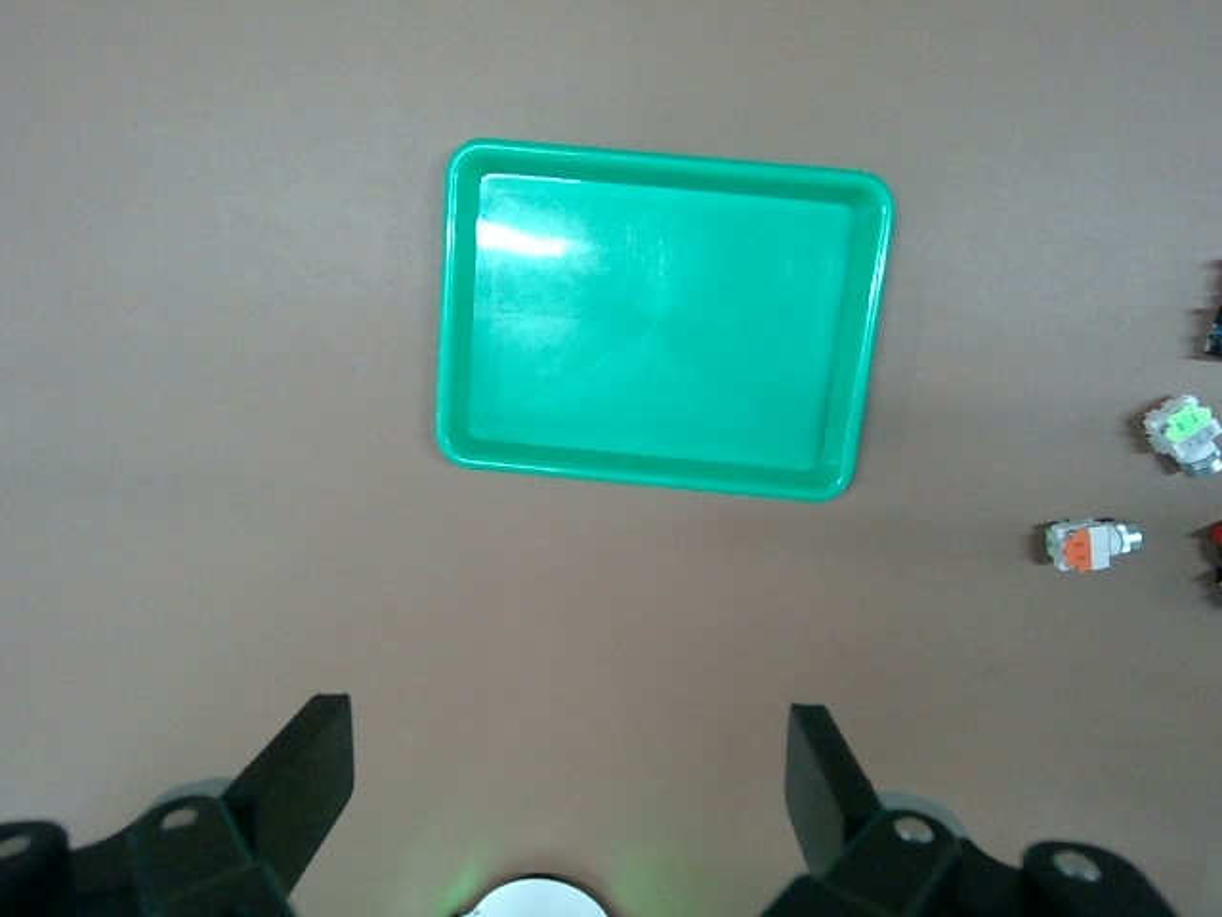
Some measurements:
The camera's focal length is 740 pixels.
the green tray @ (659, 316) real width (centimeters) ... 33.6
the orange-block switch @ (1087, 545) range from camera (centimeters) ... 59.0
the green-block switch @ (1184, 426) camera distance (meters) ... 0.569
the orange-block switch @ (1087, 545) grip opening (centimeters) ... 4.0
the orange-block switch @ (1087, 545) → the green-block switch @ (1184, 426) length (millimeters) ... 115
